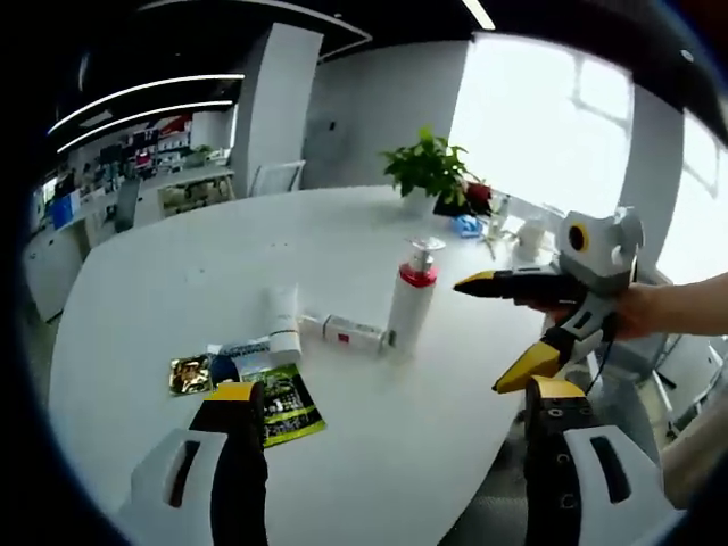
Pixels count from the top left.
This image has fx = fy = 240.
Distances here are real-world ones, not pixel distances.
[INFO] Distance (point (456, 431), point (348, 74)): 350.5 centimetres
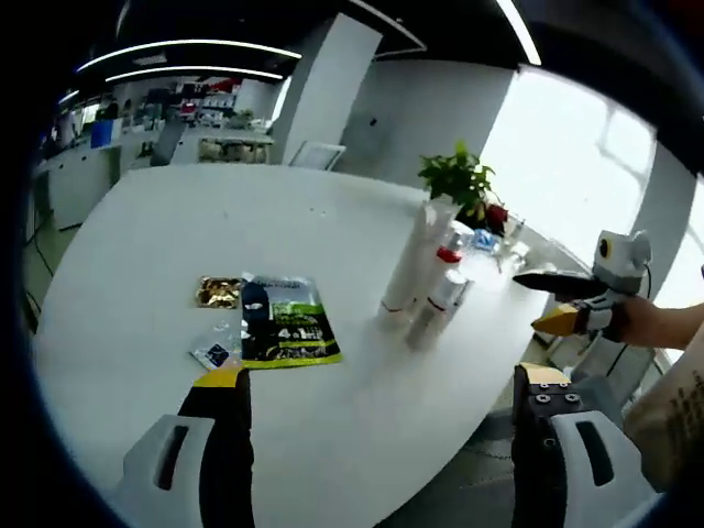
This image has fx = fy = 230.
[INFO] Distance (point (348, 77), point (535, 240)): 270.7 centimetres
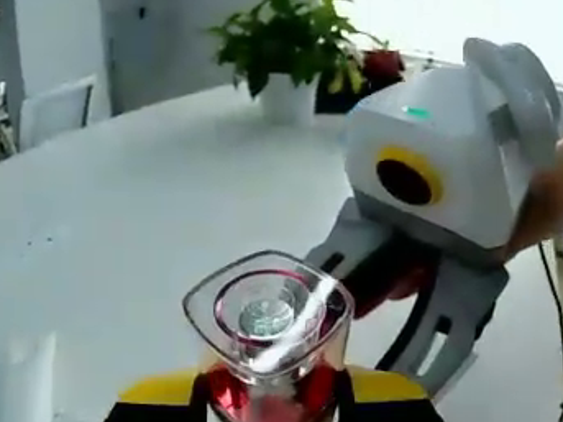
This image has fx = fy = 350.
[INFO] Distance (point (273, 314), point (553, 212)): 15.3 centimetres
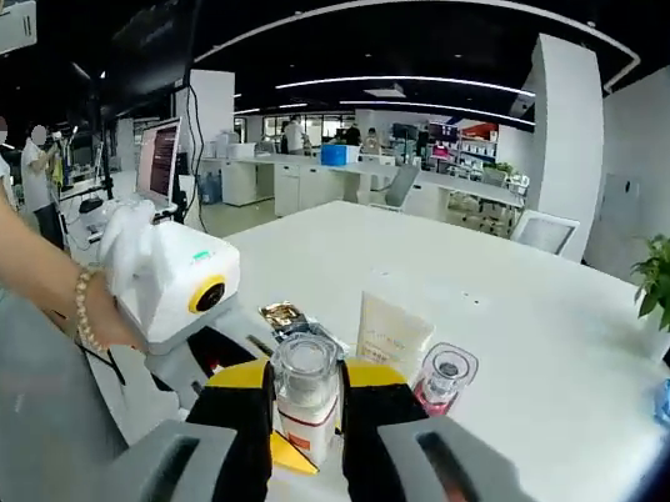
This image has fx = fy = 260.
[INFO] Distance (point (371, 150), point (423, 354)): 505.5 centimetres
